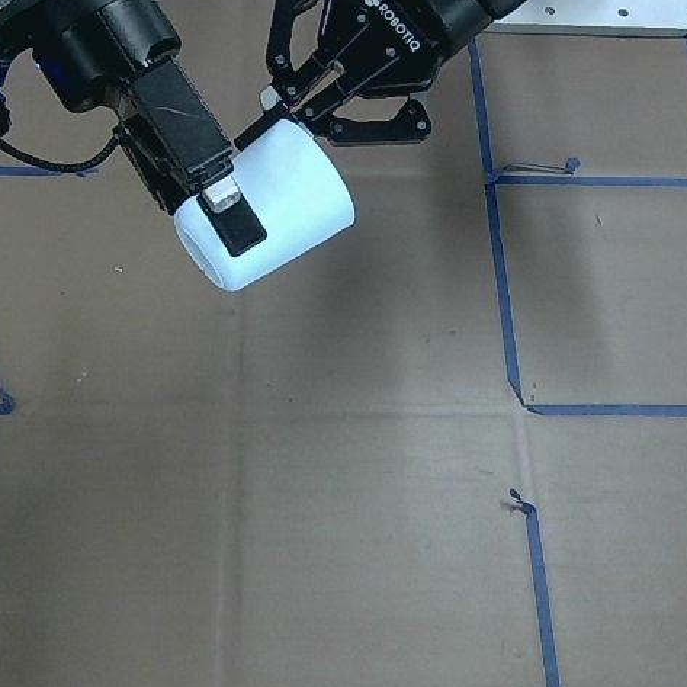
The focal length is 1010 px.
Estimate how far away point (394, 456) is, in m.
0.84
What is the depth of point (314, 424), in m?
0.85
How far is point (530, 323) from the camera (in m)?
0.91
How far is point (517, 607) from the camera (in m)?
0.79
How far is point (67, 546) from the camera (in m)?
0.79
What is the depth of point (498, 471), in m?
0.83
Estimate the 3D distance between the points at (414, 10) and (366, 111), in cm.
44.3
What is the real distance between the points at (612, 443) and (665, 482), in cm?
5.2
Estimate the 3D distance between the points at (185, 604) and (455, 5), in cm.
49.1
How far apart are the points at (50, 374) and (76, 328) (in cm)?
4.7
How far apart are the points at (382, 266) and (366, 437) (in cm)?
16.7
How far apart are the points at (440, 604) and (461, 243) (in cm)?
32.9
